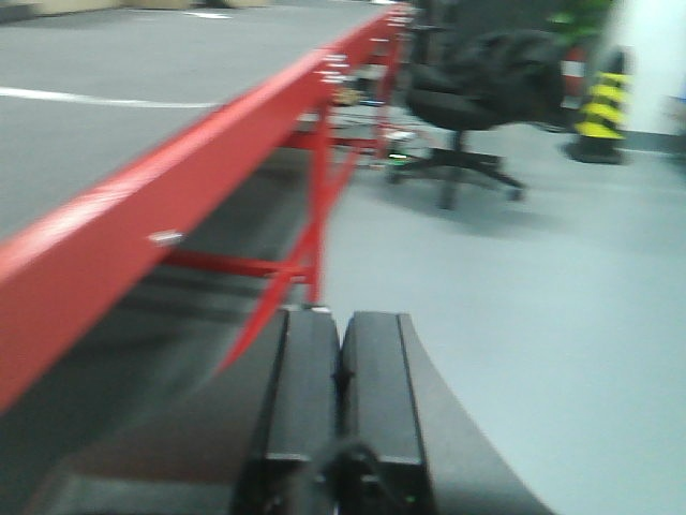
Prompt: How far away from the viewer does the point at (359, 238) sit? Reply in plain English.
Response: The point at (359, 238) is at a depth of 207.5 centimeters.

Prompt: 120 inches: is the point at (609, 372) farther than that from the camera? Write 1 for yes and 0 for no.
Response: 0

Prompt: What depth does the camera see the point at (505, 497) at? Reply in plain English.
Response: The camera is separated from the point at (505, 497) by 6.9 centimeters.

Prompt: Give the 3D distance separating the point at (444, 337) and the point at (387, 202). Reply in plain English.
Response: Going straight from the point at (444, 337) to the point at (387, 202) covers 95.8 centimeters.

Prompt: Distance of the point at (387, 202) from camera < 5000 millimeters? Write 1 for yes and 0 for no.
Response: 1

